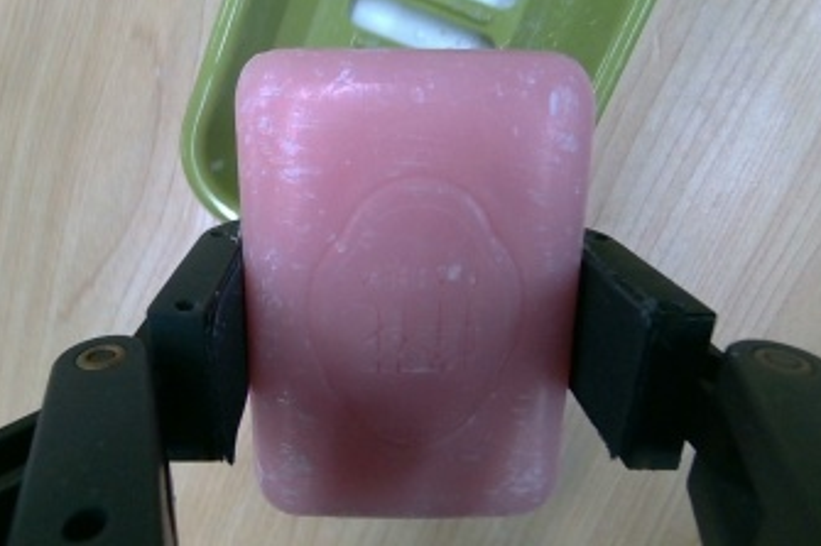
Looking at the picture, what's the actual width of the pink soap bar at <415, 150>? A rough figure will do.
Approximately 2 inches.
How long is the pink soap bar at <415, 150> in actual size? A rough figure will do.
Somewhere around 3 inches.
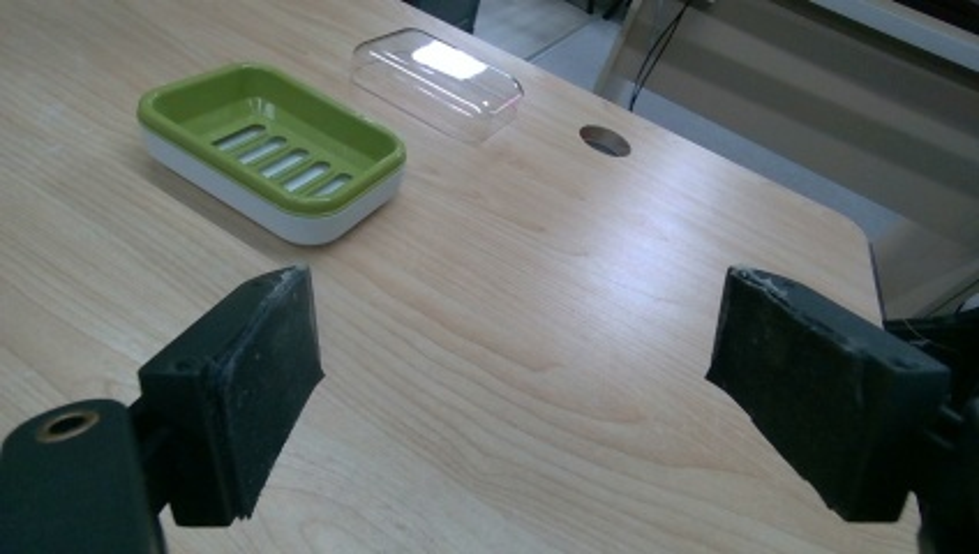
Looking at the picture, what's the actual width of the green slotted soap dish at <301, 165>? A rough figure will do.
Approximately 5 inches.
